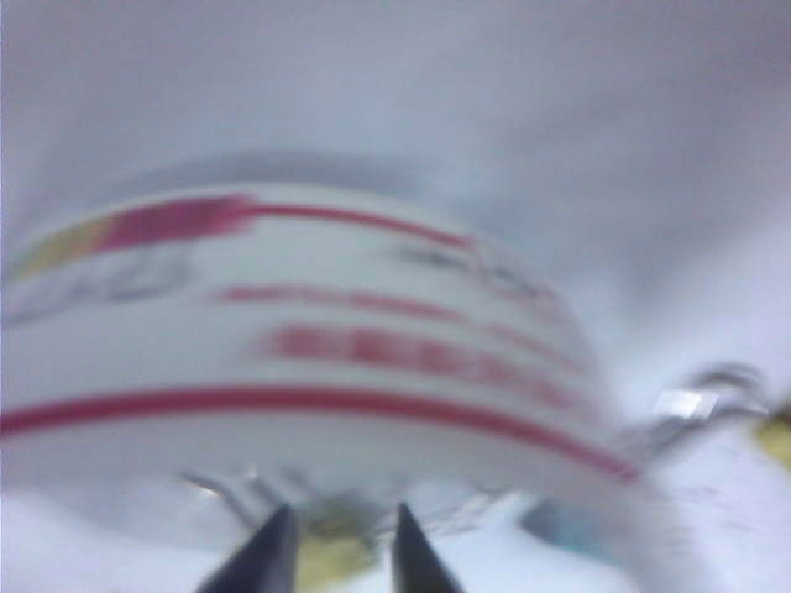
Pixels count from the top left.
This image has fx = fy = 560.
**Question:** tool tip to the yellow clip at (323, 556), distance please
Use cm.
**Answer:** 3.2 cm

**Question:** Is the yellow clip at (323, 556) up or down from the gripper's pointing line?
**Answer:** down

